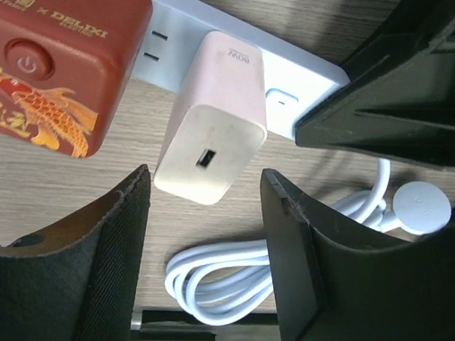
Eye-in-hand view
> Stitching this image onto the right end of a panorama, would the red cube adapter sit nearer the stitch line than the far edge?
yes
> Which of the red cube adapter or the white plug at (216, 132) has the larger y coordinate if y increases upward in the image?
the red cube adapter
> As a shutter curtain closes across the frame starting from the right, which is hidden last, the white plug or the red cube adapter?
the red cube adapter
